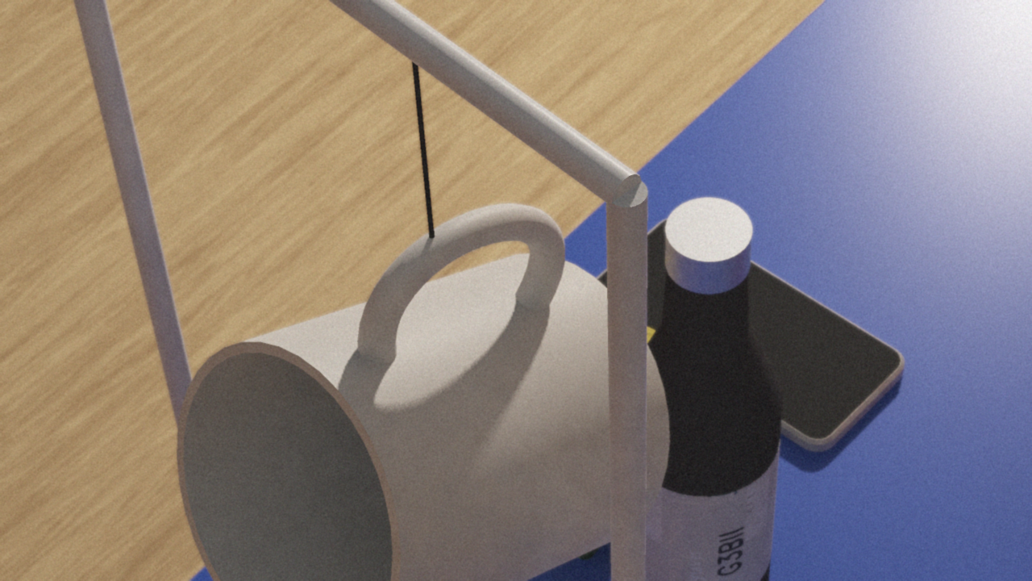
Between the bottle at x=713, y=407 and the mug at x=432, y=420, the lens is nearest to the mug.
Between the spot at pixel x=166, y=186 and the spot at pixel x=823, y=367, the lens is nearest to the spot at pixel x=823, y=367.
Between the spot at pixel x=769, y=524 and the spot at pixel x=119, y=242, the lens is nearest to the spot at pixel x=769, y=524.
